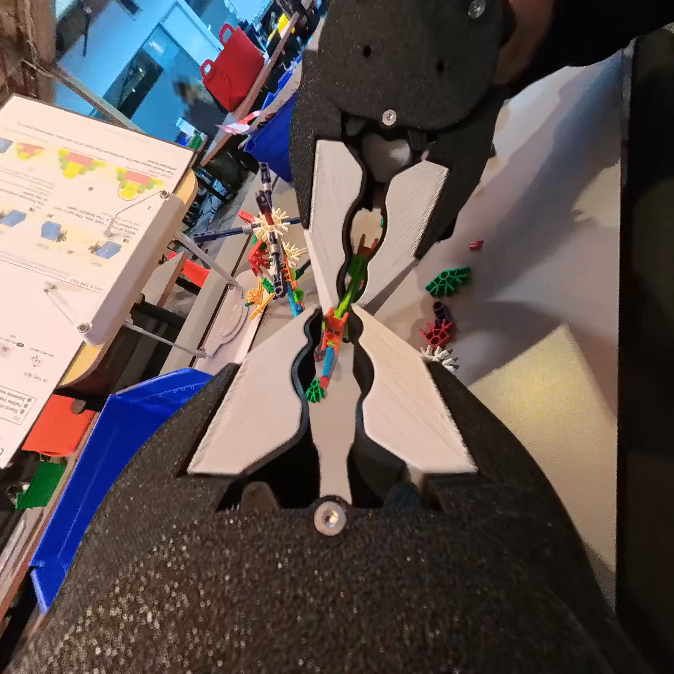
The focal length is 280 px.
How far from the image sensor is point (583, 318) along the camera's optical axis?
0.167 metres

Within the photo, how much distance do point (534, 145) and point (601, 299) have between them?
0.523 ft

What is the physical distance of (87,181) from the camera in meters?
0.384

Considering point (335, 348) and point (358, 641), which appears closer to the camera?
point (358, 641)

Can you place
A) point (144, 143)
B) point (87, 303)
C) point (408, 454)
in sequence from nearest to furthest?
point (408, 454)
point (87, 303)
point (144, 143)

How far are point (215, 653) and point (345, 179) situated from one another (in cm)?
15.5

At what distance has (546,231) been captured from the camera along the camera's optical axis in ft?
0.668

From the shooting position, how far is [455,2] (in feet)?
0.346

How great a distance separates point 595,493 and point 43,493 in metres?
2.080

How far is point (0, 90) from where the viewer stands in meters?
4.617

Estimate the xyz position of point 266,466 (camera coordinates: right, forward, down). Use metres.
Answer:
(-0.016, 0.064, 0.029)

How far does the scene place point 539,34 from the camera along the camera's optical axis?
0.144 m

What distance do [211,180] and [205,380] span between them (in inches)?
228.67

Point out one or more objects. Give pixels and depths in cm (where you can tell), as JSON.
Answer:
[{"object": "blue rod", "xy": [328, 364], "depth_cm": 15.9}, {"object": "green rod", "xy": [352, 288], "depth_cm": 15.9}, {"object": "white worktop", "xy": [529, 182], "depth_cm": 22.9}, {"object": "orange connector", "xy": [334, 328], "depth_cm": 14.7}, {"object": "colourful built model", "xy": [271, 255], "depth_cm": 27.2}, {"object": "green connector", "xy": [315, 391]}]

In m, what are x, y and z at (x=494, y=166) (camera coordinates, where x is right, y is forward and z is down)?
(0.144, 0.259, -0.156)

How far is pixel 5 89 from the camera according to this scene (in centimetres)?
472.1

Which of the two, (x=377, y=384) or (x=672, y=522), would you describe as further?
(x=672, y=522)

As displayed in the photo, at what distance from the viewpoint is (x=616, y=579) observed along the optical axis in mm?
122
